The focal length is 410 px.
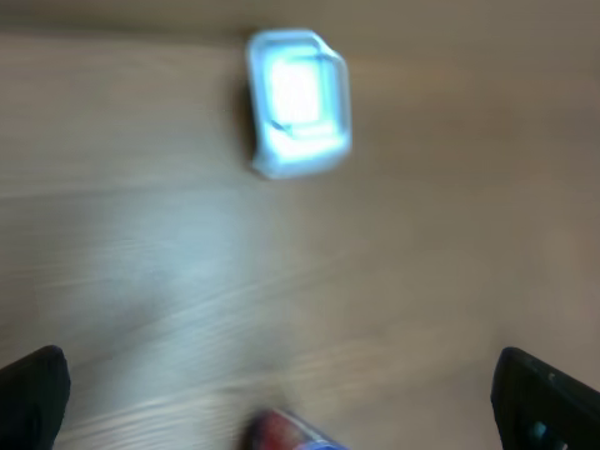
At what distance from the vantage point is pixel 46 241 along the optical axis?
0.37 metres

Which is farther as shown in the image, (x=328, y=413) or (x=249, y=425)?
(x=328, y=413)

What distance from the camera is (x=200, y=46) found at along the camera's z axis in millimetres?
466

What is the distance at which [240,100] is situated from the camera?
0.48 meters

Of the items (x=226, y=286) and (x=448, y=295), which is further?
(x=448, y=295)

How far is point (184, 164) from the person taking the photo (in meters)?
0.44

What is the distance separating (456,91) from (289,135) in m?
0.34

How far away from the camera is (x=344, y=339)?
0.48 m

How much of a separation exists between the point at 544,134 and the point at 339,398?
0.55 m

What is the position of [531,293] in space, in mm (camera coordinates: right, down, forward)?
(340, 100, 617)

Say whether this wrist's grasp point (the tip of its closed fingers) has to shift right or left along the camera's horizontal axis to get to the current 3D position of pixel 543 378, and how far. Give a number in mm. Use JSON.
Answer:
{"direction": "right", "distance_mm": 53}

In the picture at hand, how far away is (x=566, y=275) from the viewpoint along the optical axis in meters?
0.65

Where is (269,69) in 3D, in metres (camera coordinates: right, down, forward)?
(-0.031, -0.154, 0.402)

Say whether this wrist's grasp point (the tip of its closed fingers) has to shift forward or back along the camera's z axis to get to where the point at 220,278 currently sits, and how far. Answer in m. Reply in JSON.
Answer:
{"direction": "forward", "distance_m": 0.336}

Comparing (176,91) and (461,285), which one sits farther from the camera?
(461,285)

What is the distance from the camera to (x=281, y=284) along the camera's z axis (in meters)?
0.46

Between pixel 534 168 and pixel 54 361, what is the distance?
0.73 meters

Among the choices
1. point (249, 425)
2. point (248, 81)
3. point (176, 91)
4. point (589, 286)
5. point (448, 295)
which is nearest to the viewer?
point (249, 425)

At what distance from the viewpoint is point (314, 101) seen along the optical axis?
0.43 meters

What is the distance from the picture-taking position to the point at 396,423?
489 mm

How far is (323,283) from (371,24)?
317mm

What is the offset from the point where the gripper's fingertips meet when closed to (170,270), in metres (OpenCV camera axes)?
(-0.126, 0.013, 0.316)

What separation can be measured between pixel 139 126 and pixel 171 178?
6.4cm

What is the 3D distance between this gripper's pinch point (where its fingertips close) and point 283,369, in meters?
0.37

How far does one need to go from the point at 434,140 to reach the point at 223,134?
1.007 feet

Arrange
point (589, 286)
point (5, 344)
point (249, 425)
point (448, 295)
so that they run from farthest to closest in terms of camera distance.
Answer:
1. point (589, 286)
2. point (448, 295)
3. point (249, 425)
4. point (5, 344)

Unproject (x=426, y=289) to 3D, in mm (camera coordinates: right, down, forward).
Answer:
(164, 84, 540)
